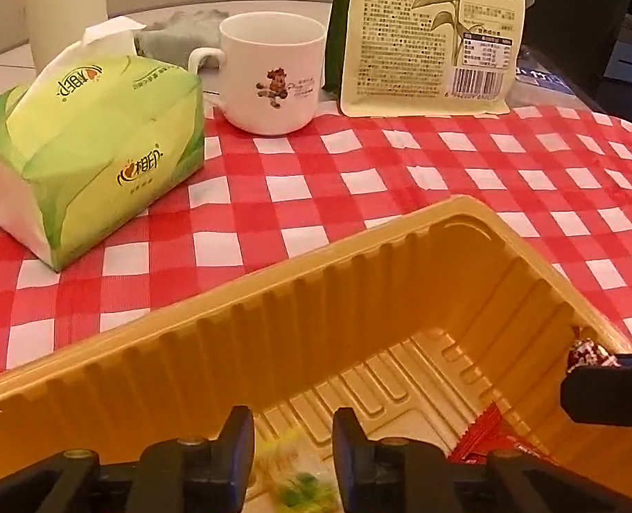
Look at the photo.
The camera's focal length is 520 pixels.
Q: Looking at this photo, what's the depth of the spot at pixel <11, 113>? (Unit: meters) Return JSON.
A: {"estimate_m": 0.253}
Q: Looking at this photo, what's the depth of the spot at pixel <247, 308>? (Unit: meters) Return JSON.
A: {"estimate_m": 0.205}
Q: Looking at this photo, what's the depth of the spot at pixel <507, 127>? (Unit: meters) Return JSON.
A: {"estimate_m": 0.477}
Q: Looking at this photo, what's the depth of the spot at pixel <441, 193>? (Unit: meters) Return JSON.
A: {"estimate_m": 0.377}
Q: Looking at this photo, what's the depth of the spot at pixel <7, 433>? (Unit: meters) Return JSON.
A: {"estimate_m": 0.161}
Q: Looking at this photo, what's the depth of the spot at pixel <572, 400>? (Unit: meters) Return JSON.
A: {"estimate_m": 0.152}
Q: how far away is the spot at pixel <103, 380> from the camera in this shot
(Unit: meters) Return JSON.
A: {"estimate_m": 0.179}
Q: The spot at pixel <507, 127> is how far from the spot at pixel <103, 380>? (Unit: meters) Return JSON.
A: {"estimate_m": 0.439}
